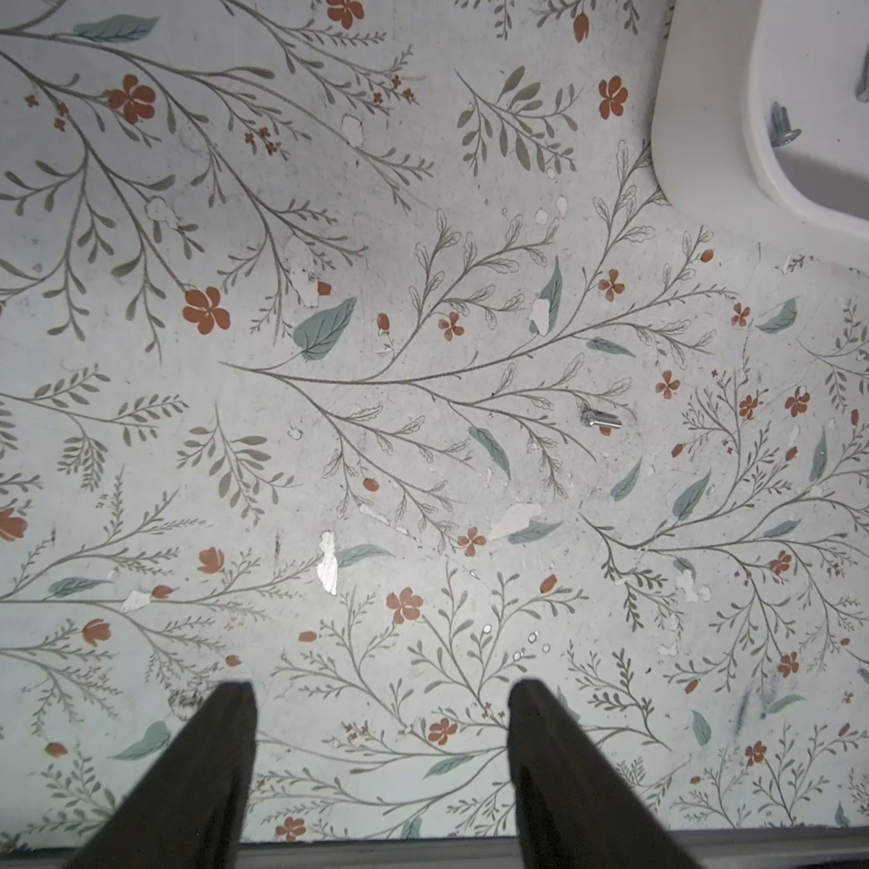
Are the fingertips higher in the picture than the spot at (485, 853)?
Yes.
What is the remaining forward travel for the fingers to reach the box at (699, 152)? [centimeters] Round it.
17 cm.
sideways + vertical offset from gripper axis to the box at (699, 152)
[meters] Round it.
Right: 0.13 m / up: 0.09 m.
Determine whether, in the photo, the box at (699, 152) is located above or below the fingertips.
Above.
